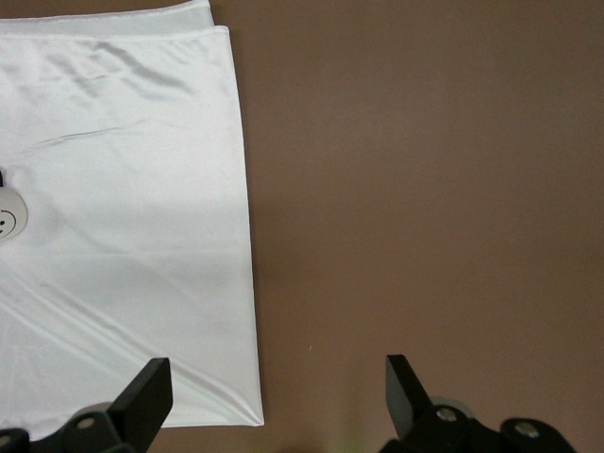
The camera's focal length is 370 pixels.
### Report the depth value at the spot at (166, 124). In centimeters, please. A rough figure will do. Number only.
57

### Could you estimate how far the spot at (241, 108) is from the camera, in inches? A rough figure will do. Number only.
22

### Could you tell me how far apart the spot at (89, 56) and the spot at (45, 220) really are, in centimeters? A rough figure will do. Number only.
27

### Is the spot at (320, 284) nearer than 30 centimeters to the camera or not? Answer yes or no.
No.

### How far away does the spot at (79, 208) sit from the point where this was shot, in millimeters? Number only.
593

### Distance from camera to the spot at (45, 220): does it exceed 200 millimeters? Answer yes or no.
Yes.

